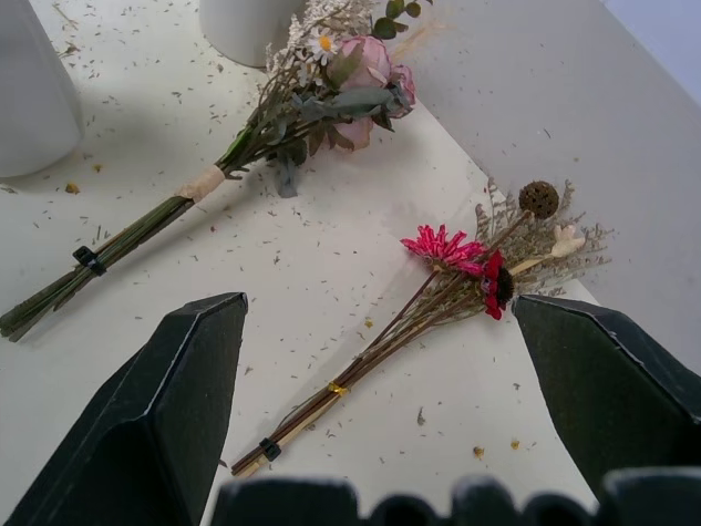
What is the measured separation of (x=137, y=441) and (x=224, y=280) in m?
0.217

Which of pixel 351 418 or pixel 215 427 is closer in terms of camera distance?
pixel 215 427

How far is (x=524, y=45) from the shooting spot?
49.9 centimetres

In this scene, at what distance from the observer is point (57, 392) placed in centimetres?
21.6

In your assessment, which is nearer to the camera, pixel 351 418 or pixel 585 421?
pixel 585 421

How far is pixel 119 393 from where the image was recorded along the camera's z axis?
62mm

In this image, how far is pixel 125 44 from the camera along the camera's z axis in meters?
0.302

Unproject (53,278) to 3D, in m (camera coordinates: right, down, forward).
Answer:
(-0.160, 0.008, 0.232)

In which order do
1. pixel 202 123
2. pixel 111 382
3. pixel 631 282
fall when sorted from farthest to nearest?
pixel 631 282, pixel 202 123, pixel 111 382

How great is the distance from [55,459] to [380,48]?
273 mm

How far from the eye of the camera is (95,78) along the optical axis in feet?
0.931

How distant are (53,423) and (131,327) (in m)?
0.058

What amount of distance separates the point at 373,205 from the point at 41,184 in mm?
216

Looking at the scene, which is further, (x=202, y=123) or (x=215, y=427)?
(x=202, y=123)

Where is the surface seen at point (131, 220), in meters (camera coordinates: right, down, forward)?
(-0.132, -0.025, 0.260)

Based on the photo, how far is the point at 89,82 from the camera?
0.922ft

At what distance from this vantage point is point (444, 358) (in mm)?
312

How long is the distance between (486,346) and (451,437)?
0.247ft

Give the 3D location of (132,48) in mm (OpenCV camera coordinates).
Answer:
(-153, -151, 302)

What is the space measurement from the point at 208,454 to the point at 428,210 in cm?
30.5

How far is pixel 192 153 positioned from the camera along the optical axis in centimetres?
29.2

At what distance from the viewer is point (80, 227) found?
0.811ft

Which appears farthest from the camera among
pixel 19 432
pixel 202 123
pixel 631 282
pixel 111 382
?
pixel 631 282
